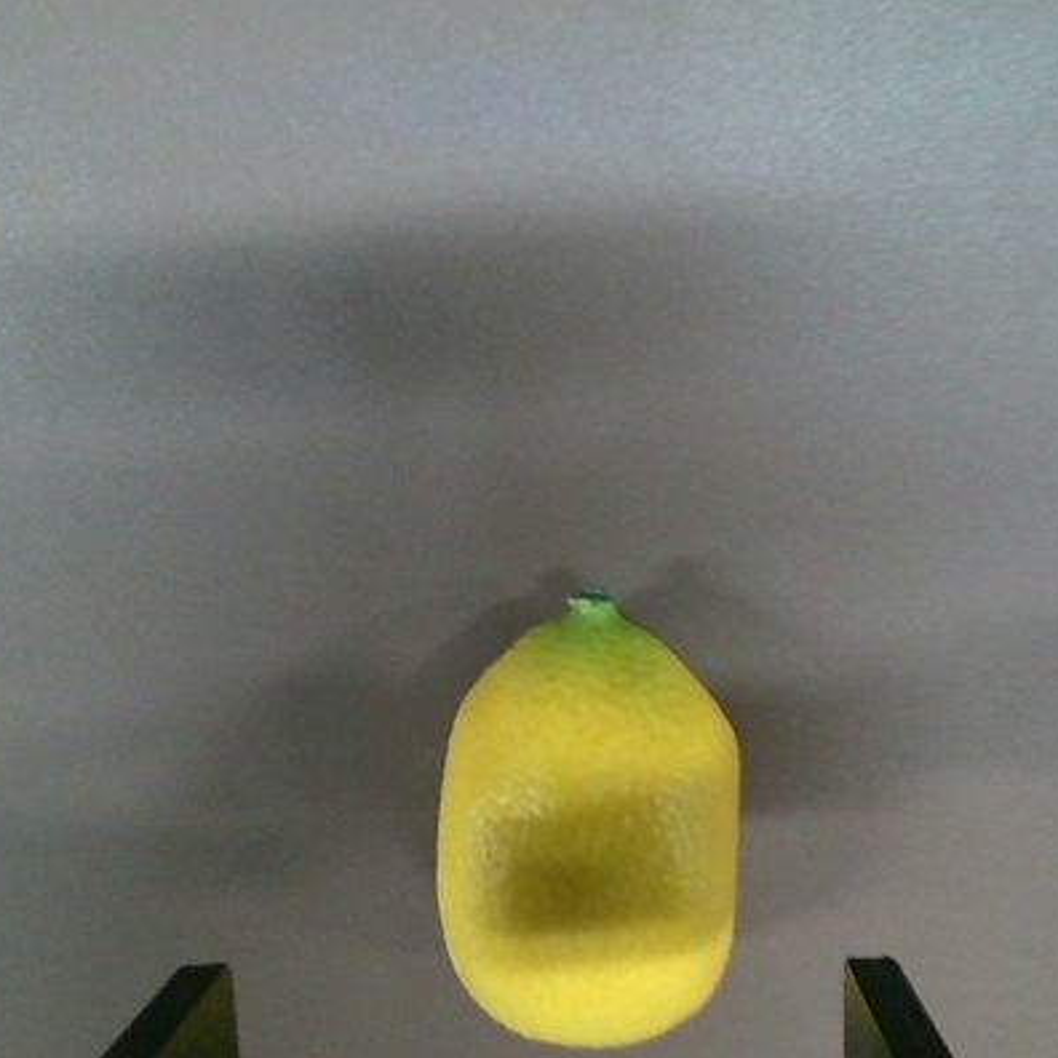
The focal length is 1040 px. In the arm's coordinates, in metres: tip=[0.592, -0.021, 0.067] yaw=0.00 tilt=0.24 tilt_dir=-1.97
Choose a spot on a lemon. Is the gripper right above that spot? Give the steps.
Lemon: at (589, 808)
Spot straight below the gripper: (557, 901)
Gap right in the image ≈ 0.006 m
Gap up in the image ≈ 0.017 m
Image right, in the arm's axes = (cos(yaw), sin(yaw)) = (cos(0.00), sin(0.00)) = (1.000, 0.000)
Image up, in the arm's axes = (-sin(yaw), cos(yaw)) = (0.000, 1.000)
Move = gap right * image right + gap up * image up = 0.006 * (1.000, 0.000) + 0.017 * (0.000, 1.000) = (0.006, 0.017) m
New position = tip + move = (0.592, -0.021) + (0.006, 0.017) = (0.598, -0.004) m
Length of the move = sqrt(0.006^2 + 0.017^2) = 0.018 m
Lined up (within 0.02 m)? 0.018 < 0.02, so yes
